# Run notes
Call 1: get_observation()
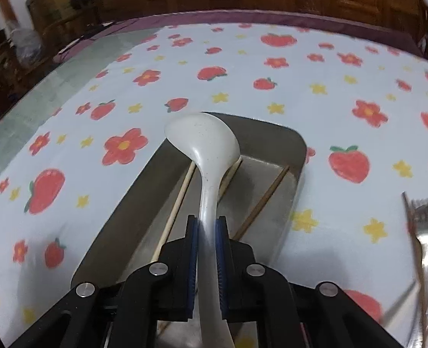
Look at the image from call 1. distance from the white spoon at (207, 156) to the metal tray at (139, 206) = 0.089 meters
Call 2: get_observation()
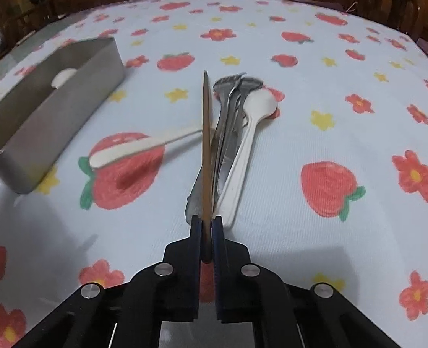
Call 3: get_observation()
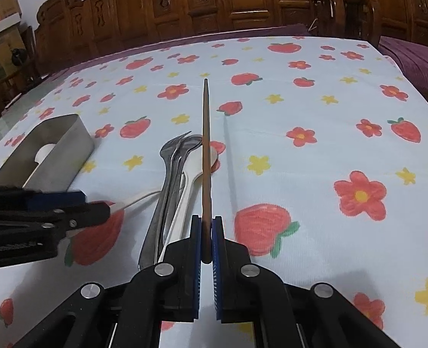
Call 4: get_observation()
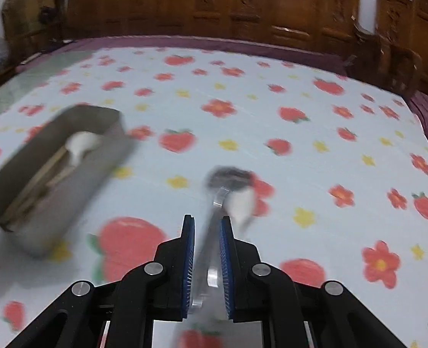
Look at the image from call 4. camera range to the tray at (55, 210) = 0.195 meters
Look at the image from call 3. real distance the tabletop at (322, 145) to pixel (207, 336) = 0.215 meters
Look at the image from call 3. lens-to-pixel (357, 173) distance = 0.203 meters
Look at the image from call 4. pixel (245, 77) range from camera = 0.483 meters
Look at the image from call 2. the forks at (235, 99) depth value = 0.199 meters
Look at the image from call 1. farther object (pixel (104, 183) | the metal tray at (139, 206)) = pixel (104, 183)
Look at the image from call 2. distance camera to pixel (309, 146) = 0.183 meters
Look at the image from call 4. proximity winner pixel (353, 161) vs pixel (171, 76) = pixel (353, 161)
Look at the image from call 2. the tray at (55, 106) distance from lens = 0.177 meters
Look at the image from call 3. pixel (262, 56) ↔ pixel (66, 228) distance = 0.464 meters
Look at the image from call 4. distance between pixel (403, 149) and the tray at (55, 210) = 0.526 meters
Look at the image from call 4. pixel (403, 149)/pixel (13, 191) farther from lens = pixel (403, 149)
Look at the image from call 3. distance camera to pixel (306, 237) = 0.173 meters
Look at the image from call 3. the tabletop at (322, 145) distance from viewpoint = 0.238 meters
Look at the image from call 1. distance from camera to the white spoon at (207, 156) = 0.141 meters
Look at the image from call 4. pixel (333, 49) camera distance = 0.965 meters
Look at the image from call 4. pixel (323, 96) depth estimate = 0.434 meters
